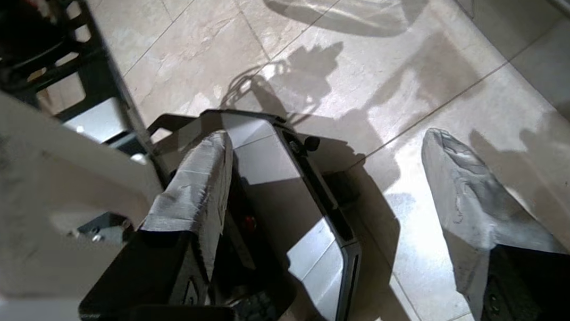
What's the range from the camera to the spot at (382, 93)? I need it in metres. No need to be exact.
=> 0.69 m
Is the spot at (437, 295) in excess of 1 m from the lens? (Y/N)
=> N
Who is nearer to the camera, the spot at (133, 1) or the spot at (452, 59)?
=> The spot at (452, 59)
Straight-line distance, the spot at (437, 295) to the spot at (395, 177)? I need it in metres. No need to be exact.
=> 0.23 m
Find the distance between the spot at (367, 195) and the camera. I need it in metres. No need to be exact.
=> 0.69 m
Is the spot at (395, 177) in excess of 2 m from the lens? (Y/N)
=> N
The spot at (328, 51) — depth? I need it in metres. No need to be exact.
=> 0.76 m
